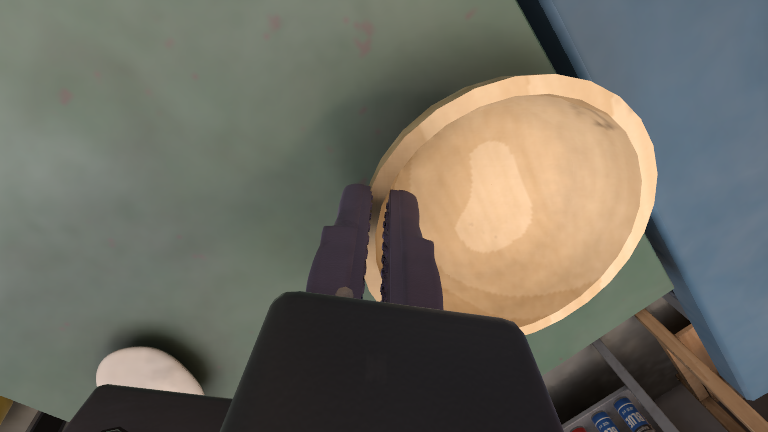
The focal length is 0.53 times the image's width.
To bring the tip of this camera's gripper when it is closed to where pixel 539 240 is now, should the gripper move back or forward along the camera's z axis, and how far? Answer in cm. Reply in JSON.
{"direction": "forward", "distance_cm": 5.8}

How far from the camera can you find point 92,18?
0.575 feet

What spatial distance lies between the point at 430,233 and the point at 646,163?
102 millimetres

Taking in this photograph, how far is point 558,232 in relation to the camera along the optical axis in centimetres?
22.1

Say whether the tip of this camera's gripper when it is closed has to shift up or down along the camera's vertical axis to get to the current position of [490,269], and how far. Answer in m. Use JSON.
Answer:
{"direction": "down", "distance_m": 0.034}

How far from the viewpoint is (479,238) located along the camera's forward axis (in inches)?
8.96

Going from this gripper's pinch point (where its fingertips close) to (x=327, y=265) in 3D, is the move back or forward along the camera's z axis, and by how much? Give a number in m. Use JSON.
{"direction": "back", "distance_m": 0.058}

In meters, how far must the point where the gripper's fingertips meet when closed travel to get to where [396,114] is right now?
0.071

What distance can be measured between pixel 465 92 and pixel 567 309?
0.421 ft

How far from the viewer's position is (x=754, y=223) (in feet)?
1.007

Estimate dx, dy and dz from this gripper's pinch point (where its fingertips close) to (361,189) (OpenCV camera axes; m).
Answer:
(-0.006, -0.006, -0.011)

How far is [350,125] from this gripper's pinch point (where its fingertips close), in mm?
67

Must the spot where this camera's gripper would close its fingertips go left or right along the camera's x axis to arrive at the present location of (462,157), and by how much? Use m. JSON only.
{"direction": "right", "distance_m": 0.041}

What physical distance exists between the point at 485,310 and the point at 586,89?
12.0 cm

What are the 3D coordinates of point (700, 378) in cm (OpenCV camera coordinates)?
(110.5, 56.7, 144.5)

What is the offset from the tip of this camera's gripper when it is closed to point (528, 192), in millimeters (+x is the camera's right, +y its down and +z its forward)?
(78, -8, 49)

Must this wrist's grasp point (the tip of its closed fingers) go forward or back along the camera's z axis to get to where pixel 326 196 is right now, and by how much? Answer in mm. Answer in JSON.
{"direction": "forward", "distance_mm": 66}

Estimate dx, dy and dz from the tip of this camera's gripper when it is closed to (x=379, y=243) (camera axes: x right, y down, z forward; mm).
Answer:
(0, 17, 21)

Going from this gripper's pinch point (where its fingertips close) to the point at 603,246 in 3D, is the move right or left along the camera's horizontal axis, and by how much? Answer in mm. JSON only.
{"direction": "right", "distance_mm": 111}

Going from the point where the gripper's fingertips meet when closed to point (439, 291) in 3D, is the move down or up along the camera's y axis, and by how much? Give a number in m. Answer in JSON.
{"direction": "down", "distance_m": 0.024}
